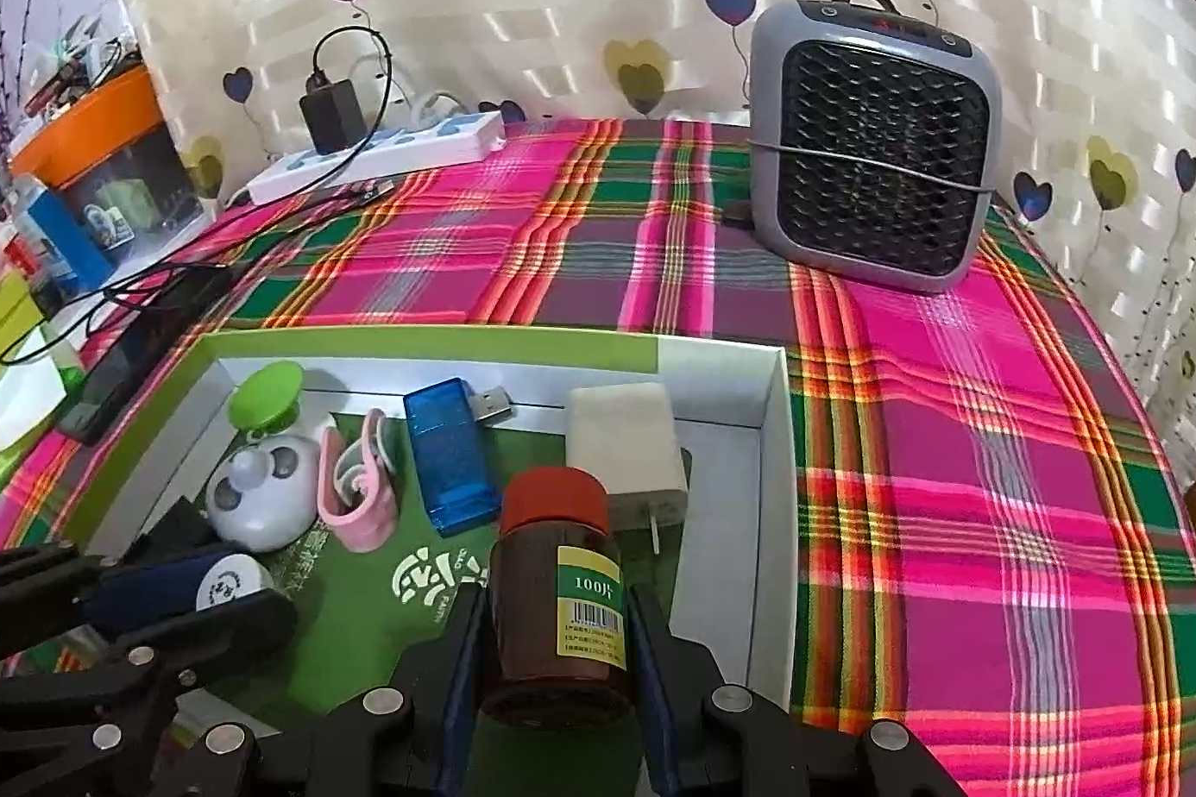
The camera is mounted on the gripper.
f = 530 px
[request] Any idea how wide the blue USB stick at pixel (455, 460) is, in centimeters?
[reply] It measures about 2.1 centimeters.
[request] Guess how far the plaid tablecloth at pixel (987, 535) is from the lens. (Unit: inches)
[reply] 5.0 inches.
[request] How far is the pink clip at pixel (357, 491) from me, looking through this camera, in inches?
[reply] About 6.2 inches from the camera.
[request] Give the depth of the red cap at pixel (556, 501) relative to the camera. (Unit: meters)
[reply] I'd estimate 0.118 meters.
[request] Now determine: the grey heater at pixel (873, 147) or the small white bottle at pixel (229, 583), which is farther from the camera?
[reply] That would be the grey heater.
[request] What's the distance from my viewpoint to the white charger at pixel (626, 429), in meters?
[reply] Around 0.148 meters.
